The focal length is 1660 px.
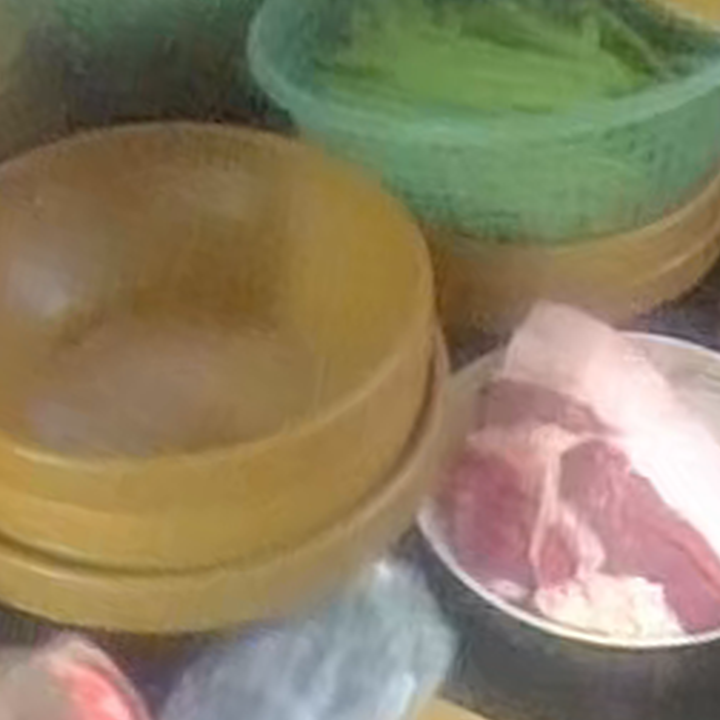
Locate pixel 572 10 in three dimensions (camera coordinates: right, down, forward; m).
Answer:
(0.118, -0.195, 0.929)

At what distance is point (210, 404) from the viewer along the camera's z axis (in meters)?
0.822

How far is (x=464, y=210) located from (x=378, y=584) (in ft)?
0.622

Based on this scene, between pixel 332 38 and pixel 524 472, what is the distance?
0.848 ft

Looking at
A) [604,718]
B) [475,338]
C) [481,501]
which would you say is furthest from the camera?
[475,338]

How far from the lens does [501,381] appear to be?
0.807 m

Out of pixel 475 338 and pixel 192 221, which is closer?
pixel 192 221

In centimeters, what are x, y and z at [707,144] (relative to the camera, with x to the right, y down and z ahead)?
(16.4, -10.2, 79.0)

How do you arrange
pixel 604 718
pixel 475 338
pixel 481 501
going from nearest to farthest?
pixel 604 718 < pixel 481 501 < pixel 475 338

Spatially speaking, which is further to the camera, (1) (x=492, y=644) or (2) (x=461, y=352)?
(2) (x=461, y=352)

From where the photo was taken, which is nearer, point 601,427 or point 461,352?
point 601,427

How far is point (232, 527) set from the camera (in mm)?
657

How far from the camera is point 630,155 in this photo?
77.2 centimetres

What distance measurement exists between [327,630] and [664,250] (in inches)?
10.53

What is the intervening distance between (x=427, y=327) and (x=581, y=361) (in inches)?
3.73

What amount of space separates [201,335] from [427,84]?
179 mm

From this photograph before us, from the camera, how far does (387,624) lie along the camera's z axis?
723 millimetres

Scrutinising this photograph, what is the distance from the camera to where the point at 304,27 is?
0.867 metres

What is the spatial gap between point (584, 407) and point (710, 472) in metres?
0.067

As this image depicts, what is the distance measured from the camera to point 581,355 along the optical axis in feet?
2.607

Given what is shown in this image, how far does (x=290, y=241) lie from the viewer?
2.639 ft

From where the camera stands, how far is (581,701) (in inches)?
28.23

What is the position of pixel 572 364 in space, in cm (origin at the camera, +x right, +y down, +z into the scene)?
(10.1, 0.2, 79.2)
